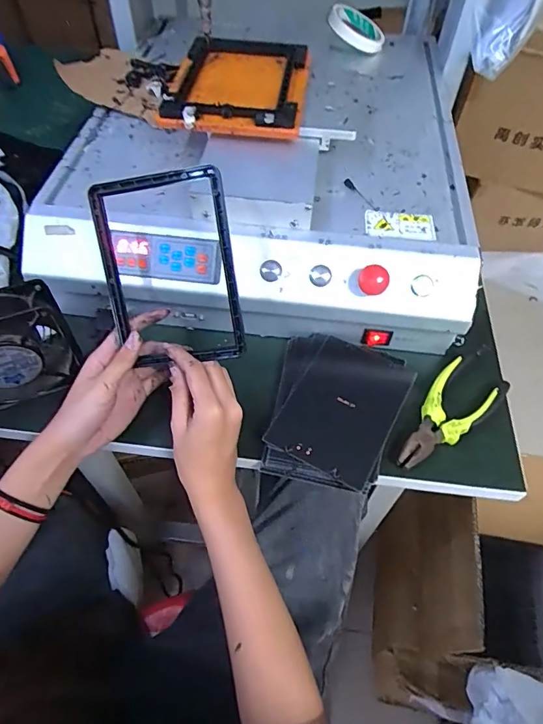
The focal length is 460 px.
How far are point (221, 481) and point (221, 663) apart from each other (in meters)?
0.169

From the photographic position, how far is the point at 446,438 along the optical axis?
449 mm

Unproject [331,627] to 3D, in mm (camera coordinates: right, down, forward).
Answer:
(63, 280, 483)

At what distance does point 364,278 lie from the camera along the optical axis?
17.18 inches

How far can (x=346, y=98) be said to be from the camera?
1.735 ft

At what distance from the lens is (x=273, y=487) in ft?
1.890

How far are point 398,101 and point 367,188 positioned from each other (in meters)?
0.218

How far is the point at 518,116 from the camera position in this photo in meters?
1.348

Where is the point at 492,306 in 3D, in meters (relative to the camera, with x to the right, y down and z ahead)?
(0.776, -0.195, 1.606)

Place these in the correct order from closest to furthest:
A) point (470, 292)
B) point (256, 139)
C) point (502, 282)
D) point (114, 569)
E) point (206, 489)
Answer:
point (206, 489) < point (470, 292) < point (256, 139) < point (114, 569) < point (502, 282)

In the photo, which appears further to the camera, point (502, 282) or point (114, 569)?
point (502, 282)

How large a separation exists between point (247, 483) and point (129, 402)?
8.02 inches

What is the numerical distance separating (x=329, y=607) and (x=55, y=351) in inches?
15.59

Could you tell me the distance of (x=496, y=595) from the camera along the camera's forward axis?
2.450 feet

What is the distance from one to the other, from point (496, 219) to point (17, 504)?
1.742 m

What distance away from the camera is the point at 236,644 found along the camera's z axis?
1.129ft

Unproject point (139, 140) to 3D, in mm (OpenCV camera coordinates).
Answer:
(-160, -268, 553)

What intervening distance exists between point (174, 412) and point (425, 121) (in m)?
0.499

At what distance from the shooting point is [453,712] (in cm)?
72.8

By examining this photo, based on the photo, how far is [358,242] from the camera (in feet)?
1.481

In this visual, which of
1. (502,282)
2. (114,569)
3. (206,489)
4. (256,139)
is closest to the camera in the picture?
(206,489)

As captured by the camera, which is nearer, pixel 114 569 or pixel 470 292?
pixel 470 292

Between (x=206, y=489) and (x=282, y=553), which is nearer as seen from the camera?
(x=206, y=489)
